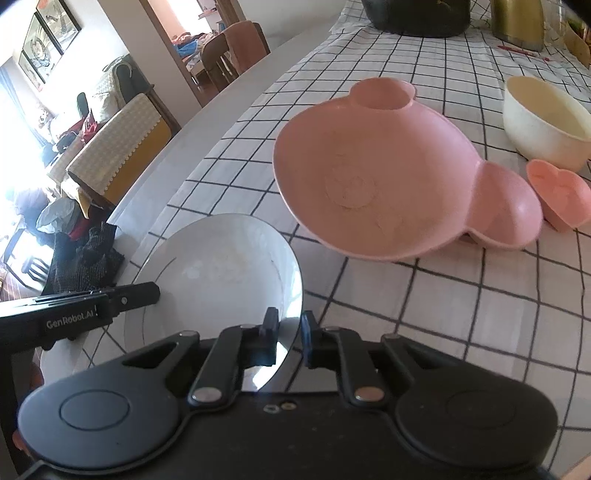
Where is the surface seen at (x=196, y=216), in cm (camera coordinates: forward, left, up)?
(26.3, 9.3, 3.4)

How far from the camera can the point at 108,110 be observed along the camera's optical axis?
1.370 m

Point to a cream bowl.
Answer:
(547, 122)

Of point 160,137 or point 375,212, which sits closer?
point 375,212

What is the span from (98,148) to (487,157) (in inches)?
71.51

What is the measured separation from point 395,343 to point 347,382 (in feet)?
0.093

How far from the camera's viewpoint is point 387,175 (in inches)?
8.45

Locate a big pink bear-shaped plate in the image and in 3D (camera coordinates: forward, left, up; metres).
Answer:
(377, 170), at (0.220, -0.074, 0.069)

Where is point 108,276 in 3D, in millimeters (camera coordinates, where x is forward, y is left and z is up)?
(250, 197, -27)

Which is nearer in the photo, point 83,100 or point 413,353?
point 413,353

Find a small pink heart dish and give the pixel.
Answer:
(562, 192)

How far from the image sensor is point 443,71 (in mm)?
290

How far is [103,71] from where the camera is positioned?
4.319 feet

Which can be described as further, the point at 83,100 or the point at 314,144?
the point at 83,100

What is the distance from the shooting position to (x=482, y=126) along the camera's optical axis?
0.707 ft

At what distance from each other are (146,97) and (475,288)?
197.9 centimetres

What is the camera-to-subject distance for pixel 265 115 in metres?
0.331

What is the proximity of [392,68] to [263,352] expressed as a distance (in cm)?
41.9

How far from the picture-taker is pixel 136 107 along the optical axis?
1.405 meters

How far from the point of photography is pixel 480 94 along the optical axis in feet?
0.801
